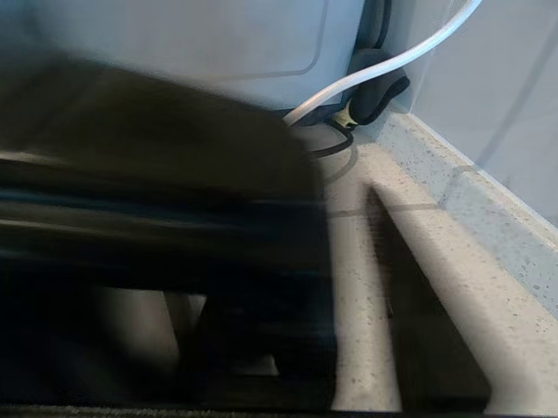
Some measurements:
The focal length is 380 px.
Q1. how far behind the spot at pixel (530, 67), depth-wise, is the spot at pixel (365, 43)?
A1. 107mm

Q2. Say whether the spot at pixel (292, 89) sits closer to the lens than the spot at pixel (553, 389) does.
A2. no

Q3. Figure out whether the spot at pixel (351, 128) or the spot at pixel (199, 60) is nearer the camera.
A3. the spot at pixel (199, 60)

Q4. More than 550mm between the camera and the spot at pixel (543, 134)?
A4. no

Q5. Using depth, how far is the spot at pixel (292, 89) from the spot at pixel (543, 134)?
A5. 218mm

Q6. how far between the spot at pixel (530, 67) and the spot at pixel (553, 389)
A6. 220mm

